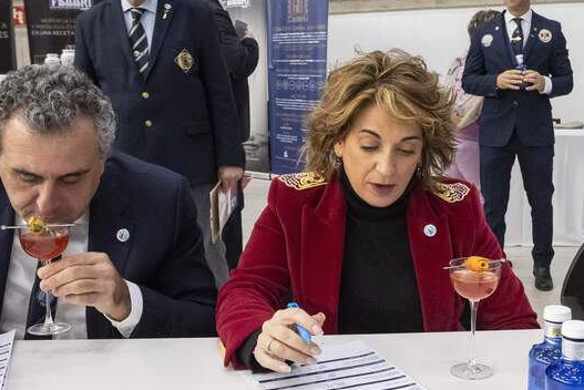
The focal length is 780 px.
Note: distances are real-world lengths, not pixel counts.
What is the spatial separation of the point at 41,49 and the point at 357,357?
4501mm

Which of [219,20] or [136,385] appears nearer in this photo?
[136,385]

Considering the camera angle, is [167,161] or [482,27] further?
[482,27]

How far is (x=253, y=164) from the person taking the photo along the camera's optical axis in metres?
7.24

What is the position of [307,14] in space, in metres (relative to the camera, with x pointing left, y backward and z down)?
(-0.13, -6.32, -1.43)

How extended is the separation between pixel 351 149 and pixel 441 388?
0.62m

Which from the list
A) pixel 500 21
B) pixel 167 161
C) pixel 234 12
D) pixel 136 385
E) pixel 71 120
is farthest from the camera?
pixel 234 12

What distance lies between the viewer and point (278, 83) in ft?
22.0

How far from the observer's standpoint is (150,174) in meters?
1.90

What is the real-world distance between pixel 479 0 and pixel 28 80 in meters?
6.82

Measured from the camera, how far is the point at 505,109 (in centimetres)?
468

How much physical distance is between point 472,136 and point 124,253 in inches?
166

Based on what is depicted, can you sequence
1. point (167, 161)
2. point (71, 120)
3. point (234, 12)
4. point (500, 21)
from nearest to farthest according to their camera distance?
point (71, 120) → point (167, 161) → point (500, 21) → point (234, 12)

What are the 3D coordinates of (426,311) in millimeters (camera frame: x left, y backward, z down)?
(-307, -1749, 268)

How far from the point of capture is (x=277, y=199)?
176cm

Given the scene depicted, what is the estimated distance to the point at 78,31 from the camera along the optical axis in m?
3.60

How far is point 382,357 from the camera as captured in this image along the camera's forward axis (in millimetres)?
1464

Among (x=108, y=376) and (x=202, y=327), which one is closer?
(x=108, y=376)

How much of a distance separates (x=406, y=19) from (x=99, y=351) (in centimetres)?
697

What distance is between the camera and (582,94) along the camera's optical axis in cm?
771

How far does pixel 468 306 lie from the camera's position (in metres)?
1.85

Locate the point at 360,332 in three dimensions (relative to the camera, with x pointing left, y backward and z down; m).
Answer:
(-0.16, -1.82, 0.33)

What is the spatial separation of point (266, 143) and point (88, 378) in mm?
5770
